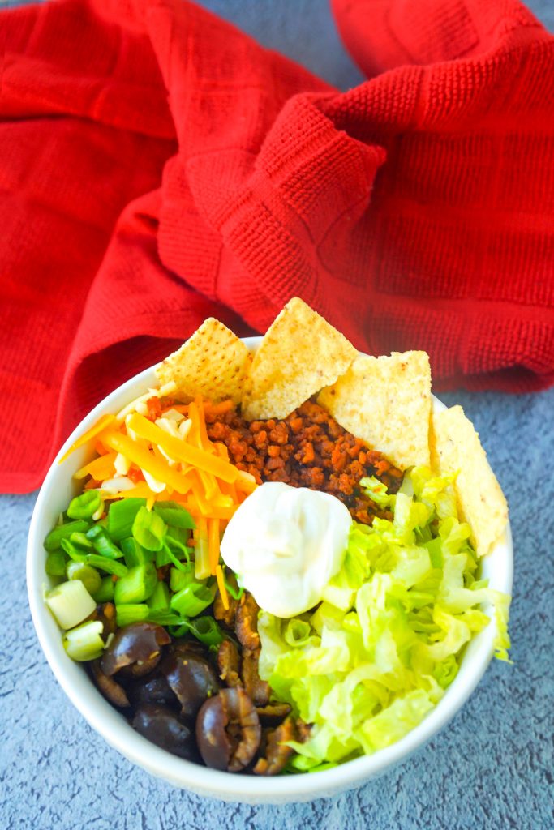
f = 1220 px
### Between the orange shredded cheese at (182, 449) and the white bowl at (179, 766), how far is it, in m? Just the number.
0.109

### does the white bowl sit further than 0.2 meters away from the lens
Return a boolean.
true

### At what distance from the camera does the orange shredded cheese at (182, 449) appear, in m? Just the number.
0.431

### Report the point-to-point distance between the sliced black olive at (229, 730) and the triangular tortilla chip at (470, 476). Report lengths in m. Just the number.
0.121

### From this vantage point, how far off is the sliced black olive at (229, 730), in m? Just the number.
0.394

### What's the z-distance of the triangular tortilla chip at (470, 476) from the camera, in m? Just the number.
0.429

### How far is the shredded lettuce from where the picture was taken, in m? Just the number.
0.400

